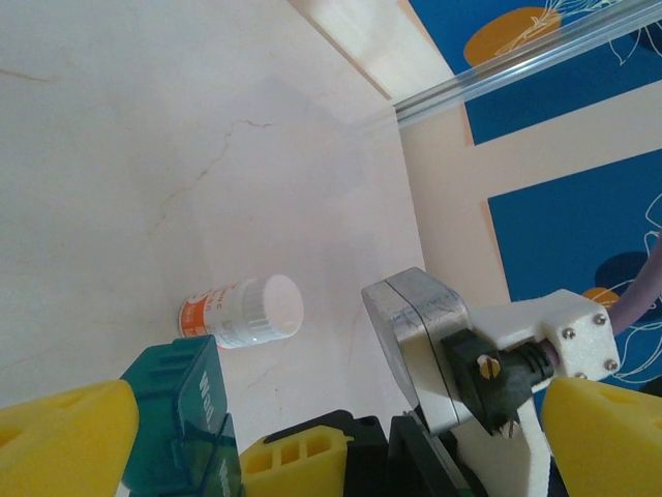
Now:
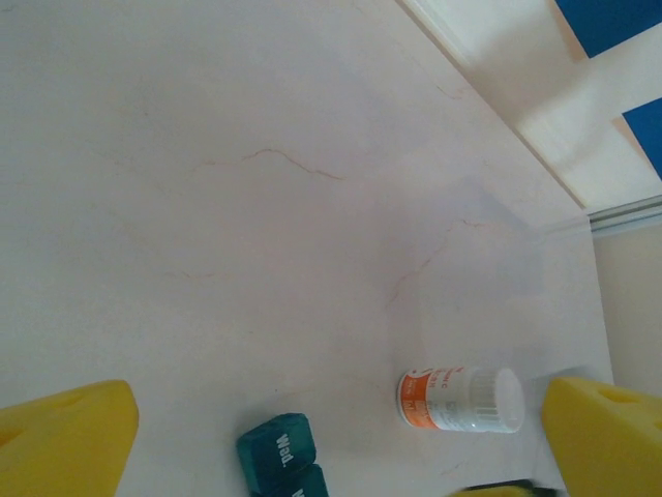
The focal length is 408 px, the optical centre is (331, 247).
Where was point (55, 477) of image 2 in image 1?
on the gripper
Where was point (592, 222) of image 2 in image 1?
[397, 112]
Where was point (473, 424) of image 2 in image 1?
[253, 337]
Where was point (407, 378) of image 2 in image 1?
[186, 305]
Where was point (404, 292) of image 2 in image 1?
[175, 212]
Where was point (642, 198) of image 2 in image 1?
[436, 84]
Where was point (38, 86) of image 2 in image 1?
out of view
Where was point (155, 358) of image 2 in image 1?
out of view
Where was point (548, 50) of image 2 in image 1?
out of view
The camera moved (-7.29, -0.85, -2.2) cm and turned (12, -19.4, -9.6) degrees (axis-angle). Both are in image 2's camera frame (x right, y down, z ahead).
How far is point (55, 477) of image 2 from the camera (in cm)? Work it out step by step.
In image 1: it moves with the camera, so can't triangulate
Depth ~ 6.9 cm
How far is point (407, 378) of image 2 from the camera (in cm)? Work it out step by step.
In image 1: (186, 305)
Lens distortion: small
With the camera's turn undone = (186, 305) rotated by (-12, 19.4, 9.6) degrees = (312, 376)
Disparity in x = 312 - 407 = -95 px
Pixels from centre = 312 - 331 = -19 px
Depth = (focal length * move right - pixels from centre * move ahead) / disparity = (408 * (-7.29) - (-19) * (-2.2)) / (-95) = (-2974.32 - 41.8) / (-95) = -3016.12 / (-95) = 31.7 cm
